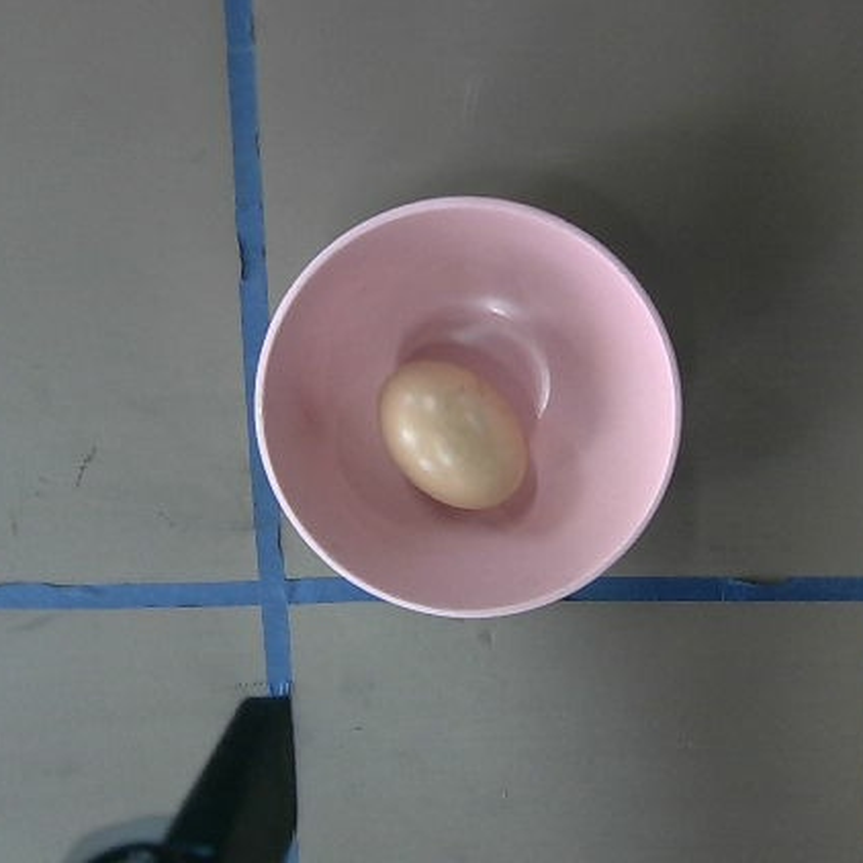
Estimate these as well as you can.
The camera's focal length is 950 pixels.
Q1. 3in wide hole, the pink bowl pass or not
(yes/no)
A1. No

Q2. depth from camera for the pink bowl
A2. Maybe 13.1in.

